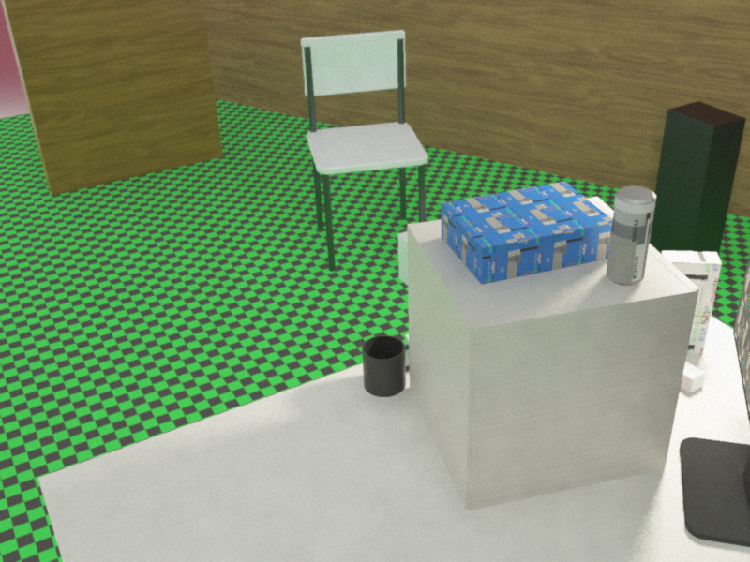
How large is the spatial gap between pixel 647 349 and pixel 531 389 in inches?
7.06

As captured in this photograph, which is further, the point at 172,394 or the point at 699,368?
the point at 172,394

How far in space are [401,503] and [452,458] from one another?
10.5 cm

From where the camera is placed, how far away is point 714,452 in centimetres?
139.0

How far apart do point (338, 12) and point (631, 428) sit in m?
3.727

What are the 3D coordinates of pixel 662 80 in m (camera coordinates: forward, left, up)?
(3.764, -1.257, 0.880)

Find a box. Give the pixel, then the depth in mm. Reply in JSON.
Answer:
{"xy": [525, 231], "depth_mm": 1242}

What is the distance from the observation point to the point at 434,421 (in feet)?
4.682

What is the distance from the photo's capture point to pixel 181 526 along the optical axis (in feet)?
4.281

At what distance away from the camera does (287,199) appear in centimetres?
413.9

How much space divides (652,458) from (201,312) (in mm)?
2239

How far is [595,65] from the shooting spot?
3907mm

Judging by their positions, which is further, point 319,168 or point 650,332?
point 319,168

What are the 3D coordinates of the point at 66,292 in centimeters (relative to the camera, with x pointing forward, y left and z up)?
(345.7, 124.1, -4.7)

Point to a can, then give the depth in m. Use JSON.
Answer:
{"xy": [630, 235], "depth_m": 1.177}

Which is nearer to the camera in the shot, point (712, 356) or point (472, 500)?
point (472, 500)

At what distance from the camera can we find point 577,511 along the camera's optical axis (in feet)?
4.280

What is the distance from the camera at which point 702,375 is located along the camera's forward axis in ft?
5.031

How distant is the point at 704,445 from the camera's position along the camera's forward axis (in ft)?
4.612
